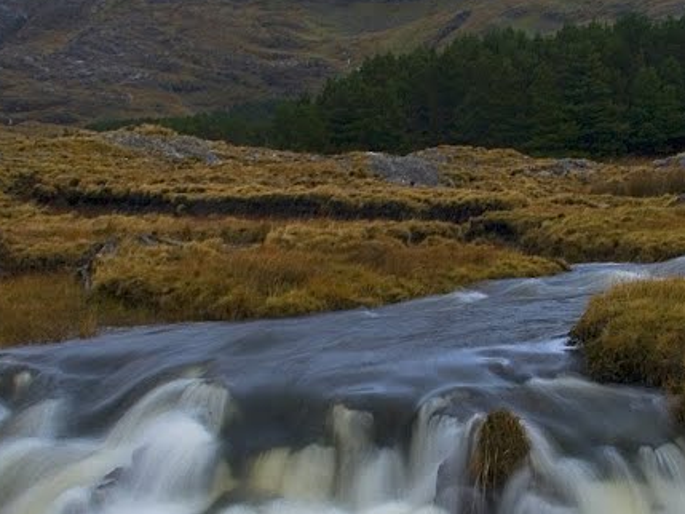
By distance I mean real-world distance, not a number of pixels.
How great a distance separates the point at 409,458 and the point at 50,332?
11248mm

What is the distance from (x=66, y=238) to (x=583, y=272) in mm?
16174

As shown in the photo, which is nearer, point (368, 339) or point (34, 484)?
point (34, 484)

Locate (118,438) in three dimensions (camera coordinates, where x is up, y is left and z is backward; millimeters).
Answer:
(-2504, 3025, -13649)

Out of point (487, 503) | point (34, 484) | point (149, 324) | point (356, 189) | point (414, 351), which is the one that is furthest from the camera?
point (356, 189)

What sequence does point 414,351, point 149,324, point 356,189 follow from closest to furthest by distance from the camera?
point 414,351 → point 149,324 → point 356,189

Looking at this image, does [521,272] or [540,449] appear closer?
[540,449]

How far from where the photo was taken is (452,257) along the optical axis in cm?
2777

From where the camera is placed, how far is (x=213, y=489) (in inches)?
470

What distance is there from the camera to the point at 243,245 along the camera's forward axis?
103ft

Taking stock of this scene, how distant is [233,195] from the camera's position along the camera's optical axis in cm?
4526

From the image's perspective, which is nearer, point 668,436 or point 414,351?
point 668,436

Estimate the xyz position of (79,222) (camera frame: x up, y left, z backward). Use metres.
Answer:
(1.24, 9.69, -37.63)

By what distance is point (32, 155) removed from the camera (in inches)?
2956

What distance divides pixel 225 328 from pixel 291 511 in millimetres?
9774

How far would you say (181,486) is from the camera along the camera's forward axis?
475 inches

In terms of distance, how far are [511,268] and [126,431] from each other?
606 inches

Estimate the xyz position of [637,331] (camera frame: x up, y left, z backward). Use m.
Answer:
(-1.13, -4.51, -14.24)

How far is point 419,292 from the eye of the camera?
24.1 m

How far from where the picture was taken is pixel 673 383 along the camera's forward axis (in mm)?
12716

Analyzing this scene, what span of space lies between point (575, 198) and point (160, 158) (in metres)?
39.6

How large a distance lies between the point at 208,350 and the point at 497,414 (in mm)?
7814

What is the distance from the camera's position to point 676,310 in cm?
1481
